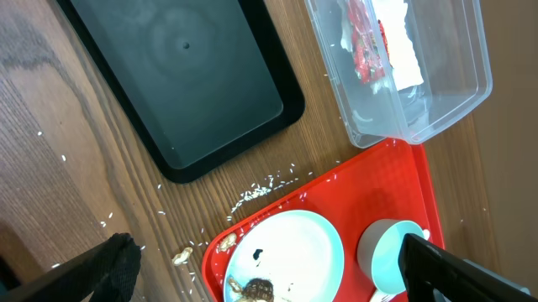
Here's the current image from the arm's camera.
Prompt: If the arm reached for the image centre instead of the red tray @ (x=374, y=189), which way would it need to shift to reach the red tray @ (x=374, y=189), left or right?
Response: right

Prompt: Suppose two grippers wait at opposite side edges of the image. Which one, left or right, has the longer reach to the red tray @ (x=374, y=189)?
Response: left

